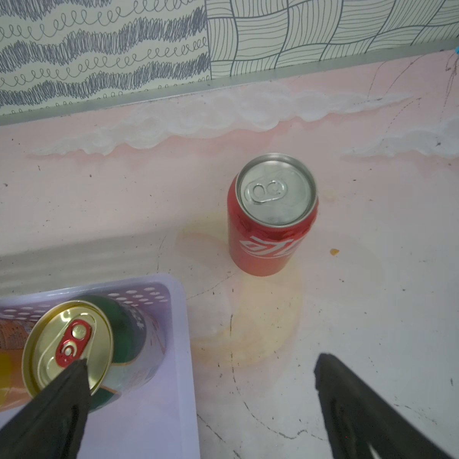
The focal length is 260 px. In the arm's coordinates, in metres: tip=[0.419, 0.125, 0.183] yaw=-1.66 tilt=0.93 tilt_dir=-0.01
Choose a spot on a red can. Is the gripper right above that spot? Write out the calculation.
Red can: pixel (271, 195)
Going straight down, the gripper lands at: (220, 366)
Offset right in the picture: about 0.042 m
Offset up in the picture: about 0.098 m
Picture right, in the arm's axes = (cos(yaw), sin(yaw)) = (cos(-1.66), sin(-1.66)) = (-0.089, -0.996)
Picture up, in the arm's axes = (-sin(yaw), cos(yaw)) = (0.996, -0.089)
Move = offset right * picture right + offset up * picture up = 0.042 * (-0.089, -0.996) + 0.098 * (0.996, -0.089) = (0.094, -0.051) m
New position = tip + move = (0.419, 0.125) + (0.094, -0.051) = (0.513, 0.074) m
Distance to move = sqrt(0.094^2 + (-0.051)^2) = 0.107 m
Lined up (within 0.02 m)? 0.107 >= 0.02, so no
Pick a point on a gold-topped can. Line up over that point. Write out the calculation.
Gold-topped can: pixel (101, 330)
Going straight down, the gripper lands at: (220, 366)
Offset right in the picture: about -0.065 m
Offset up in the picture: about 0.017 m
Picture right, in the arm's axes = (cos(yaw), sin(yaw)) = (cos(-1.66), sin(-1.66)) = (-0.089, -0.996)
Picture up, in the arm's axes = (-sin(yaw), cos(yaw)) = (0.996, -0.089)
Move = offset right * picture right + offset up * picture up = -0.065 * (-0.089, -0.996) + 0.017 * (0.996, -0.089) = (0.023, 0.063) m
New position = tip + move = (0.419, 0.125) + (0.023, 0.063) = (0.442, 0.188) m
Distance to move = sqrt(0.023^2 + 0.063^2) = 0.067 m
Already lined up (within 0.02 m)? 0.067 >= 0.02, so no
